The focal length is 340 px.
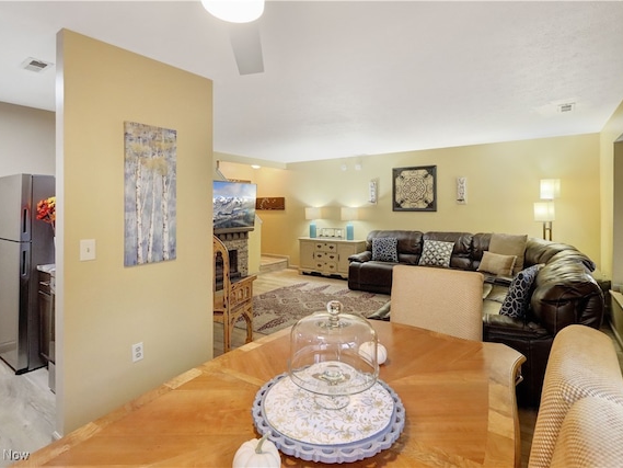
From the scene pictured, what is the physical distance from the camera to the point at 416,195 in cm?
597

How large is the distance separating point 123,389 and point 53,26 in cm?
217

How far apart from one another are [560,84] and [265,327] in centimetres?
364

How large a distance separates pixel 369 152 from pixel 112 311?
16.6 feet

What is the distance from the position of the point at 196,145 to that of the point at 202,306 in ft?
4.09

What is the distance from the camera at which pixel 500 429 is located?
0.90m

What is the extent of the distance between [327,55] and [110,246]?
73.1 inches

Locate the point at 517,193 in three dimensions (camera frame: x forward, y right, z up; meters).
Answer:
(5.05, 3.10, 0.61)

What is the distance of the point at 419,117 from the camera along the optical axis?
149 inches

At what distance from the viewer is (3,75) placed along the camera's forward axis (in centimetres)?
253

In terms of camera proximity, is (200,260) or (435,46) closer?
(435,46)

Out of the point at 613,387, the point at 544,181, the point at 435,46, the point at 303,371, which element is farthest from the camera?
the point at 544,181

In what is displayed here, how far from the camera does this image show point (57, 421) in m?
2.03

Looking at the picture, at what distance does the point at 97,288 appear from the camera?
82.2 inches

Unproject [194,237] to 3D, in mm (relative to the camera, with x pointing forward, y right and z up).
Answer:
(2625, -893, -25)

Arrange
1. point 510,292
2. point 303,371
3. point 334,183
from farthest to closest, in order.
point 334,183, point 510,292, point 303,371

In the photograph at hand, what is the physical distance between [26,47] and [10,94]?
3.70 ft

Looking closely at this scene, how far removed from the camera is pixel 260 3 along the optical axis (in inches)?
44.3

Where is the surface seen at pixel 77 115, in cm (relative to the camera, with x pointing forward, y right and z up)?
(196, -133, 67)

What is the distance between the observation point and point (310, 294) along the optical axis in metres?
5.34

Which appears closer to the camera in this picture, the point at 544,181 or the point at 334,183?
the point at 544,181

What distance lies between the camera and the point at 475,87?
2.84 meters

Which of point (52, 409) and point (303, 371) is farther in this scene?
point (52, 409)
